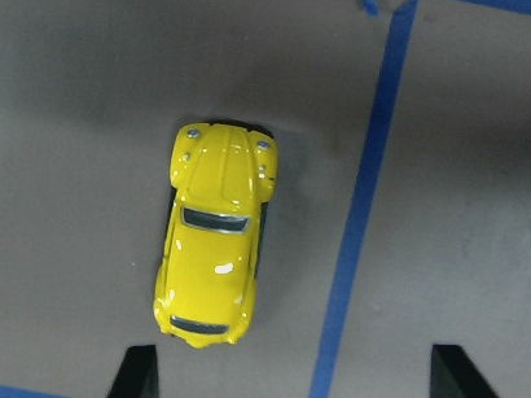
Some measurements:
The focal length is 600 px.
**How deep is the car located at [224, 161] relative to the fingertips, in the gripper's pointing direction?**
Around 10.5cm.

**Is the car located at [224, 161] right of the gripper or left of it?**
Left.

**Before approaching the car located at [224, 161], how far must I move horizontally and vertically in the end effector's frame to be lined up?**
Left: 2.4cm, up: 4.2cm.

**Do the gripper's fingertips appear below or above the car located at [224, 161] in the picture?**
Below.

